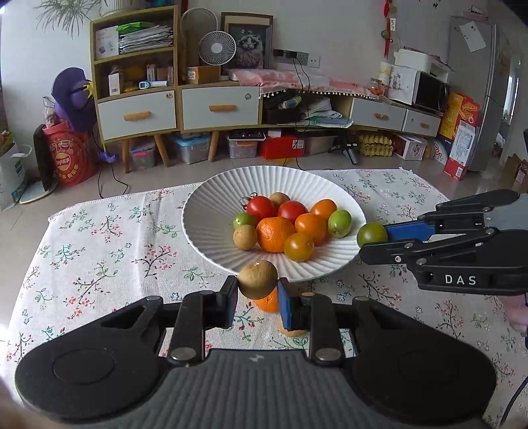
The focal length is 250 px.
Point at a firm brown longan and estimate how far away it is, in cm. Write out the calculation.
Pixel: (257, 279)
Opposite edges: (253, 261), (263, 298)
Apparent size = sqrt((263 - 253)^2 + (298 - 261)^2) = 38 px
Real size: about 2.4 cm
Distance from the camera = focal length * real size / apparent size = 250 * 2.4 / 38 = 15.8 cm
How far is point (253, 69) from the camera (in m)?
1.053
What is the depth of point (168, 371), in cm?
5.2
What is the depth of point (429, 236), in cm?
16.5
